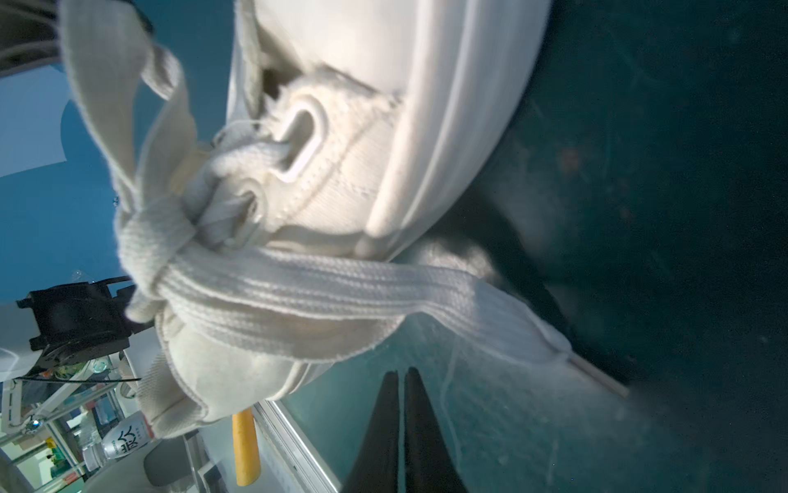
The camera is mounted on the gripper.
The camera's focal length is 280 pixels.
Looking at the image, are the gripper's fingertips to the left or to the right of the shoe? Right
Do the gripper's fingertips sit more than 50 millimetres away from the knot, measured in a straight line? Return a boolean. True
